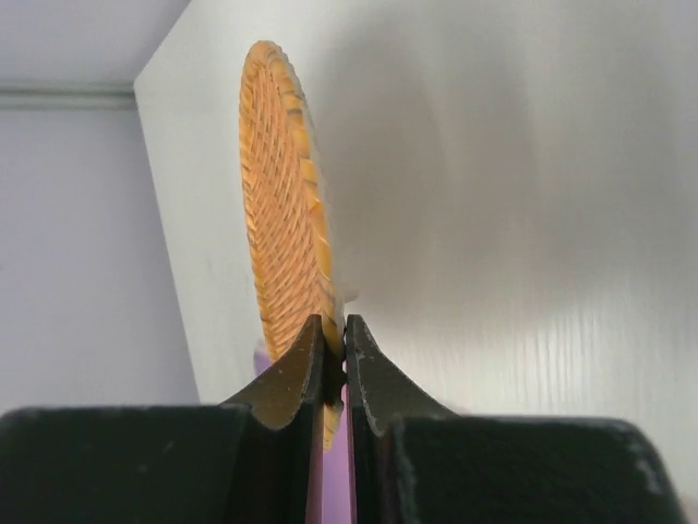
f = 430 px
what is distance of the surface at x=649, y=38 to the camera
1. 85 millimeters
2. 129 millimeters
2.

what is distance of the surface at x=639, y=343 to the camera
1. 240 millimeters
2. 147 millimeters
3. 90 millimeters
2.

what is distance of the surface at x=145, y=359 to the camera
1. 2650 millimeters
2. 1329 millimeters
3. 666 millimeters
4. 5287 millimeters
3.

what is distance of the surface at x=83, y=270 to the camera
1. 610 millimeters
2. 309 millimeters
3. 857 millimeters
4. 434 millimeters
1.

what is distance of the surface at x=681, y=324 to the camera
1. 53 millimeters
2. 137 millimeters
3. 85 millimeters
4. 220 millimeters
2.

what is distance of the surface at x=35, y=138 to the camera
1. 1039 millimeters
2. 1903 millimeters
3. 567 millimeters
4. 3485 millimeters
3.

